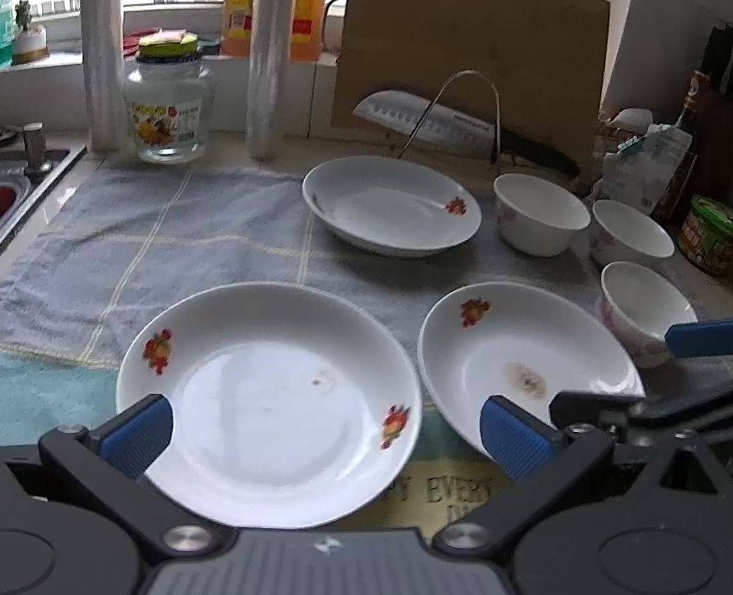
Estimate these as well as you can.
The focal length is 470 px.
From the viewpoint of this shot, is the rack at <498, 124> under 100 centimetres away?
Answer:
Yes.
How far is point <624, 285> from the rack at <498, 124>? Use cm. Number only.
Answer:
24.3
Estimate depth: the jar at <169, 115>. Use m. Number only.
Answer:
0.476
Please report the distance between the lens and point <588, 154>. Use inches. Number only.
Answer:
22.5
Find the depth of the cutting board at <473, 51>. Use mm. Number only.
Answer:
509
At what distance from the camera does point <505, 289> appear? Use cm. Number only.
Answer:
37.9
